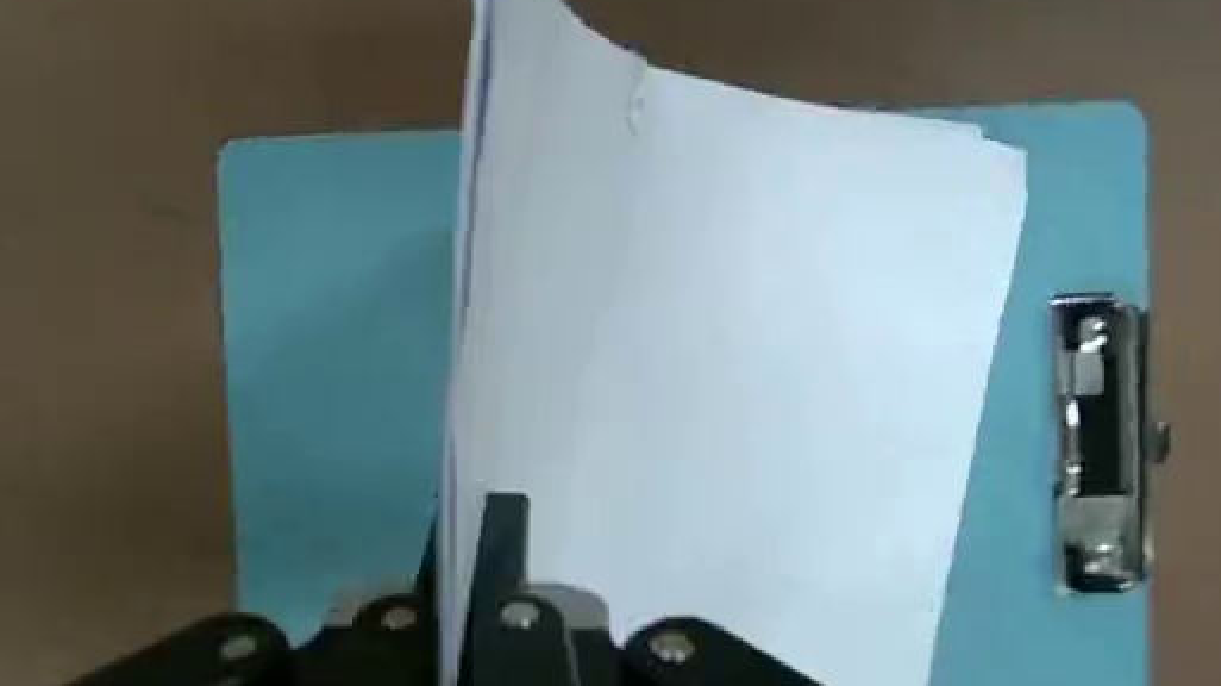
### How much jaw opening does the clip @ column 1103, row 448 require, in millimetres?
32 mm

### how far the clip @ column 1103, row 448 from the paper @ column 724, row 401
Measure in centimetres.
12.7 cm

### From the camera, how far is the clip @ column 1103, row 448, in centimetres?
29.4 cm

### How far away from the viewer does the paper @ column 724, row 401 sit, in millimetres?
282 mm

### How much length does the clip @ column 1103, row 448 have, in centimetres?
9.6 cm

